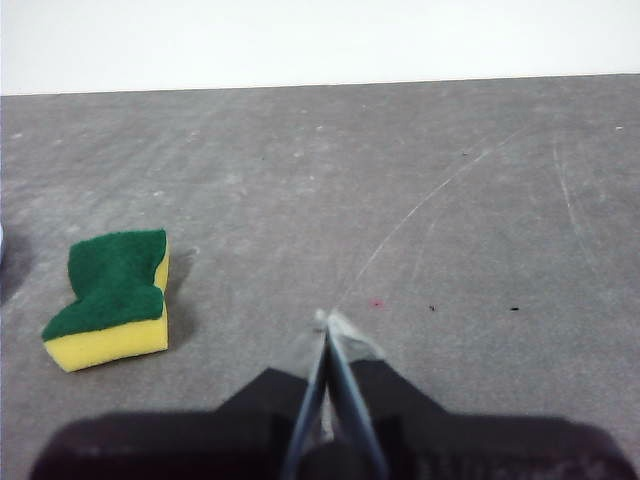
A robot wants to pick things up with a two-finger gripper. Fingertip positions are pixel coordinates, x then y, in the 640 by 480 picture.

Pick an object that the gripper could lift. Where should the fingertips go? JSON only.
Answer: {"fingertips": [[65, 283], [179, 280]]}

